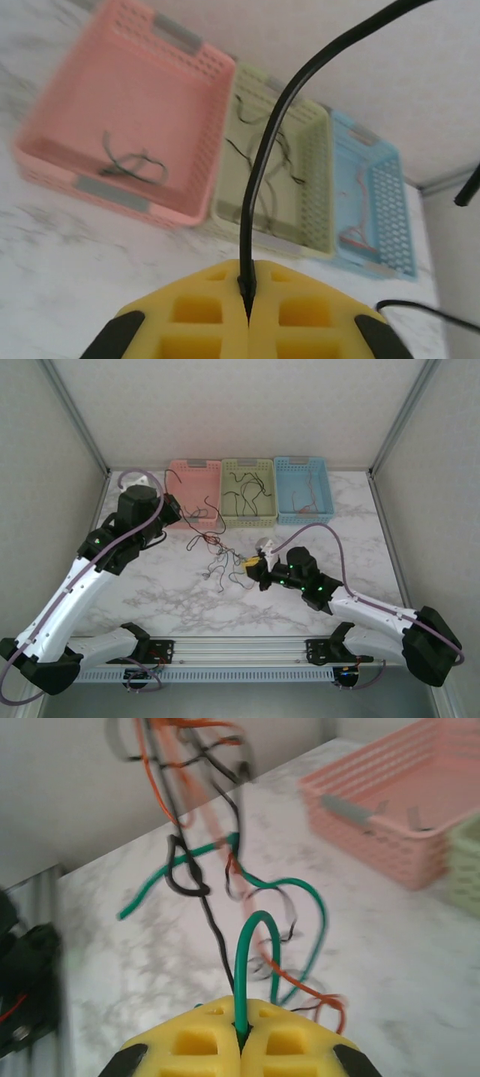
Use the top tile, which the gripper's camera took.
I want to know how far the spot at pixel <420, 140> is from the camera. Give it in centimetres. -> 73.8 cm
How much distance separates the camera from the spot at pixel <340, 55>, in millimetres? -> 562 mm
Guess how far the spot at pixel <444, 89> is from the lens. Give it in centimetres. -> 59.8 cm
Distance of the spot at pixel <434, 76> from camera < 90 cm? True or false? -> True
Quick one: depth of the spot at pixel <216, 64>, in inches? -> 20.7 in
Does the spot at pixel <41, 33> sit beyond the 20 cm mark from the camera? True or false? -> True
